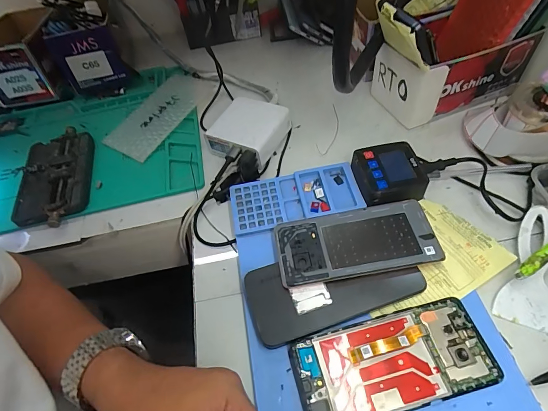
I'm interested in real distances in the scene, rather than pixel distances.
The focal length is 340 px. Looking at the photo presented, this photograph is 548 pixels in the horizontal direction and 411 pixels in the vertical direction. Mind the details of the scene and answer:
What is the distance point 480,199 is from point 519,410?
21.1cm

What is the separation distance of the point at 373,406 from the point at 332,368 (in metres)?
0.041

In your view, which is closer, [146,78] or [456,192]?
[456,192]

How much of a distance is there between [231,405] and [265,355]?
0.075m

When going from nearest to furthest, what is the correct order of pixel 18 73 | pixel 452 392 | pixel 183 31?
pixel 452 392 < pixel 18 73 < pixel 183 31

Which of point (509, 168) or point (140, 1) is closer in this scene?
point (509, 168)

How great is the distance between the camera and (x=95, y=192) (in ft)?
1.517

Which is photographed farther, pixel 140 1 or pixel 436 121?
pixel 140 1

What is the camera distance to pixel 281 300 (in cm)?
32.4

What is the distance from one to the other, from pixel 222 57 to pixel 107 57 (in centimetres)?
20.7

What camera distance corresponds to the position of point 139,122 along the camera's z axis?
0.520m

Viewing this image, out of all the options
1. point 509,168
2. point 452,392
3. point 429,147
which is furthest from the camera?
point 429,147

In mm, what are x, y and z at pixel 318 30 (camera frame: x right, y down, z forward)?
(78, -304, 595)

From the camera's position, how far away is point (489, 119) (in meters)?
0.401

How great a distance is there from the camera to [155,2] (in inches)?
27.00

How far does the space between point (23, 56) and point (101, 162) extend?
22.9 centimetres

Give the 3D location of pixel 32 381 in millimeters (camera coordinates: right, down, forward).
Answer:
(-188, 137, 266)

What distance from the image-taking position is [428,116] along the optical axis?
46.6cm

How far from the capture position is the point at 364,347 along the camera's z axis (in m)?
0.299

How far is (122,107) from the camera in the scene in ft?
1.861

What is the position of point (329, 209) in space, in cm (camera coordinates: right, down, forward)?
(6.2, 0.4, 38.2)

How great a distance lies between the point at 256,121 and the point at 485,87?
315mm

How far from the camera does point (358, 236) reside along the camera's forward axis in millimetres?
354
